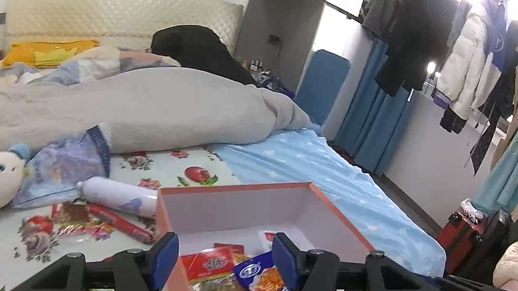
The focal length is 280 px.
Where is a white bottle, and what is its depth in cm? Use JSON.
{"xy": [126, 198], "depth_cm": 52.2}
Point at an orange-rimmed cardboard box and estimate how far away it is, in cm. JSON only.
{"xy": [237, 213], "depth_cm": 56.1}
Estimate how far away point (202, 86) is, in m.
1.008
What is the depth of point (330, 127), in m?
2.565
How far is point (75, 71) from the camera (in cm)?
92.2
